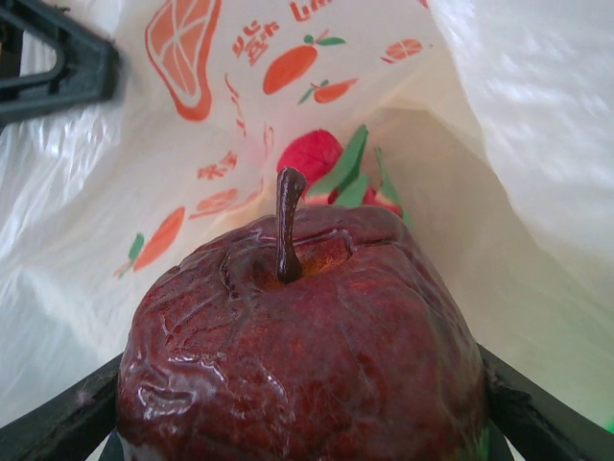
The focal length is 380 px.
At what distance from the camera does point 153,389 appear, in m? 0.065 metres
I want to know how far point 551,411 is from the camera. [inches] 2.5 inches
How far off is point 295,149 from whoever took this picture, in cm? 34.7 centimetres
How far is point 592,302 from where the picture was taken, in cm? 24.2 centimetres
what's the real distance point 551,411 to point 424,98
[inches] 13.8 inches
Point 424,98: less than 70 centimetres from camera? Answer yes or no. yes
